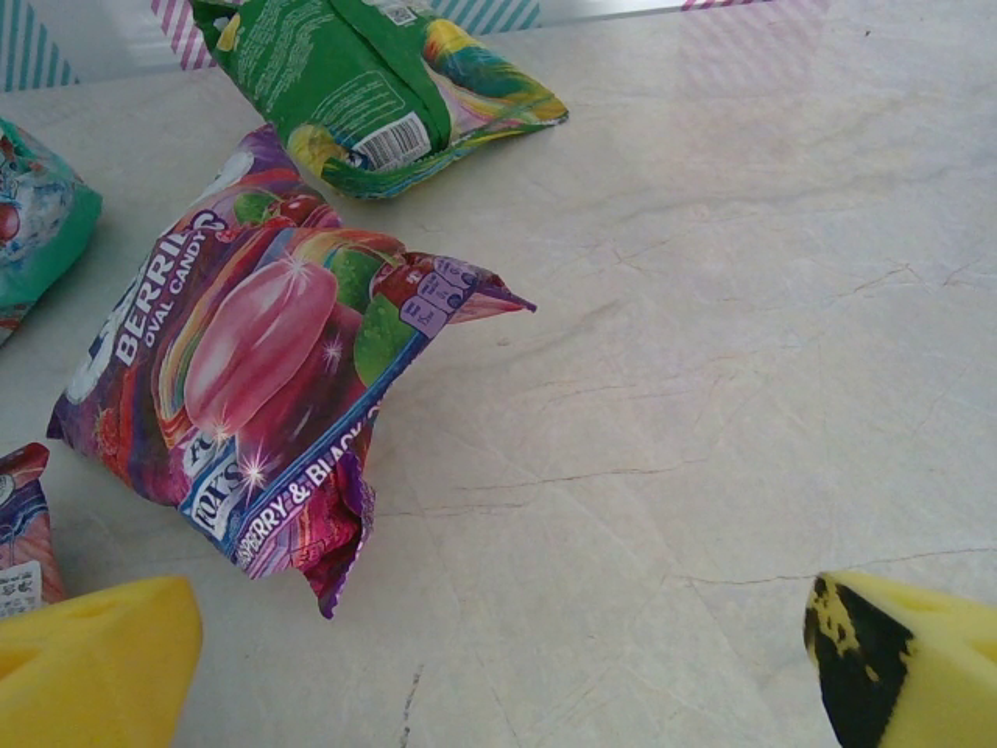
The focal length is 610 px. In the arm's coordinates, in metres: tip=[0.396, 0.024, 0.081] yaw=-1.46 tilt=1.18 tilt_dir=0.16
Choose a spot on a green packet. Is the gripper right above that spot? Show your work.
Green packet: at (359, 80)
Spot straight below the gripper: (536, 712)
Offset right in the image ≈ -0.059 m
Offset up in the image ≈ 0.230 m
Image right, in the arm's axes = (cos(yaw), sin(yaw)) = (cos(-1.46), sin(-1.46)) = (0.111, -0.994)
Image up, in the arm's axes = (-sin(yaw), cos(yaw)) = (0.994, 0.111)
Move = offset right × image right + offset up × image up = -0.059 × (0.111, -0.994) + 0.230 × (0.994, 0.111) = (0.222, 0.084) m
New position = tip + move = (0.396, 0.024) + (0.222, 0.084) = (0.618, 0.108) m
Distance to move = √(0.222² + 0.084²) = 0.237 m
Lined up (within 0.02 m)? 0.237 ≥ 0.02, so no
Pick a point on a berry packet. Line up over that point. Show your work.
Berry packet: at (265, 390)
Spot straight below the gripper: (536, 712)
Offset right in the image ≈ -0.059 m
Offset up in the image ≈ 0.061 m
Image right, in the arm's axes = (cos(yaw), sin(yaw)) = (cos(-1.46), sin(-1.46)) = (0.111, -0.994)
Image up, in the arm's axes = (-sin(yaw), cos(yaw)) = (0.994, 0.111)
Move = offset right × image right + offset up × image up = -0.059 × (0.111, -0.994) + 0.061 × (0.994, 0.111) = (0.054, 0.065) m
New position = tip + move = (0.396, 0.024) + (0.054, 0.065) = (0.450, 0.089) m
Distance to move = √(0.054² + 0.065²) = 0.085 m
Lined up to begin with (within 0.02 m)? 0.085 ≥ 0.02, so no
